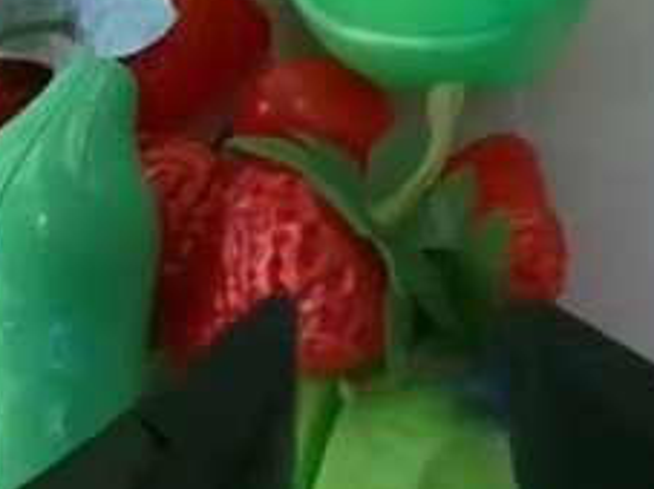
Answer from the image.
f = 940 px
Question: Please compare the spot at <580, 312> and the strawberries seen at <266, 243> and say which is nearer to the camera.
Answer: The strawberries seen at <266, 243>.

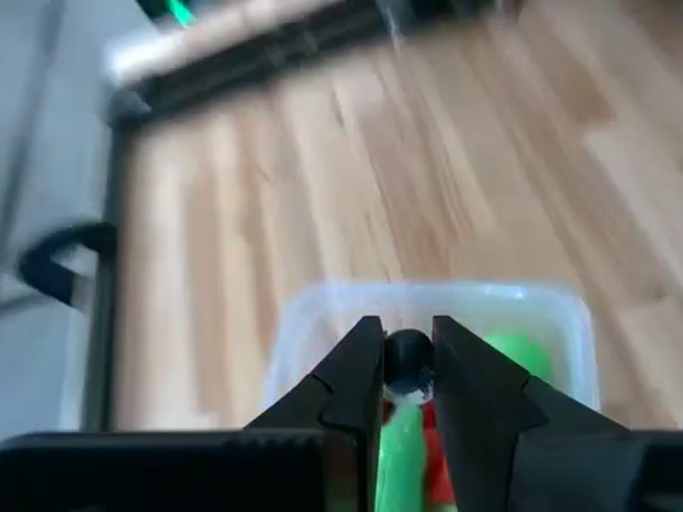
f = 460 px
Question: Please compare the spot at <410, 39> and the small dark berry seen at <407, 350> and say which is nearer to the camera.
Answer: The small dark berry seen at <407, 350>.

